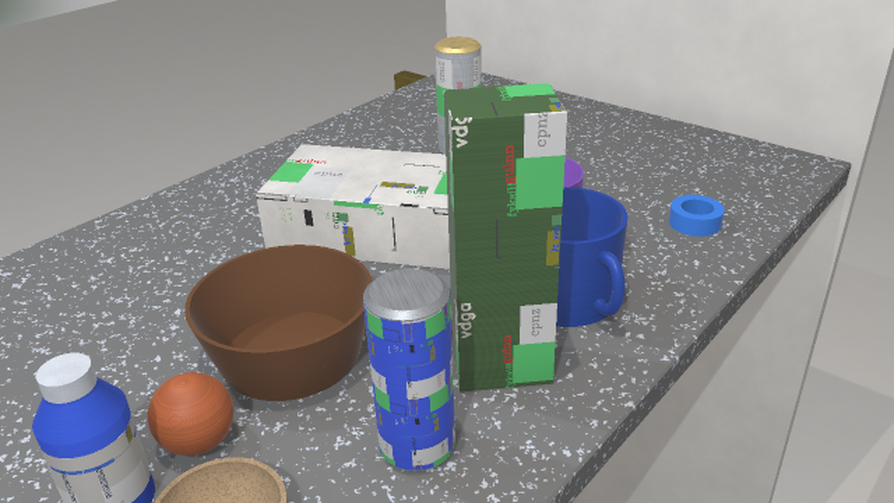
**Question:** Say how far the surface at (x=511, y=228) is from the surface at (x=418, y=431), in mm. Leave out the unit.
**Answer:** 145

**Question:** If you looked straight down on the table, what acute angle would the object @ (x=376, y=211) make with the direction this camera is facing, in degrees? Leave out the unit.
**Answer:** 76

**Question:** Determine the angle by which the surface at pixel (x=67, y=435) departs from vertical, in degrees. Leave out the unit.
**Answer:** 32

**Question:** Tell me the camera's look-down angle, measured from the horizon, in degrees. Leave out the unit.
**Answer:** 32

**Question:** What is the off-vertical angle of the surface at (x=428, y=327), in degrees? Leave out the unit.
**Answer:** 0

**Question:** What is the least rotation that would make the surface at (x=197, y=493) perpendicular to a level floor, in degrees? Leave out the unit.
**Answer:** 39

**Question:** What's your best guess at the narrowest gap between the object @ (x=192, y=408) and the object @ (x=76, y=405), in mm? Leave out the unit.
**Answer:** 11

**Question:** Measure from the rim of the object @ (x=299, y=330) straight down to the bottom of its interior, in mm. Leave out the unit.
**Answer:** 58

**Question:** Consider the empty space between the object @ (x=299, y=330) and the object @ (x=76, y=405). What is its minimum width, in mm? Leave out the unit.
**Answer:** 75

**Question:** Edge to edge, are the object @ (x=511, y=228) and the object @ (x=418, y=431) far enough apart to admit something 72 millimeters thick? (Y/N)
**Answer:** N

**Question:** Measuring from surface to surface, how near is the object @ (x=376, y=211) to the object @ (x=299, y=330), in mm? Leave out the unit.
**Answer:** 72

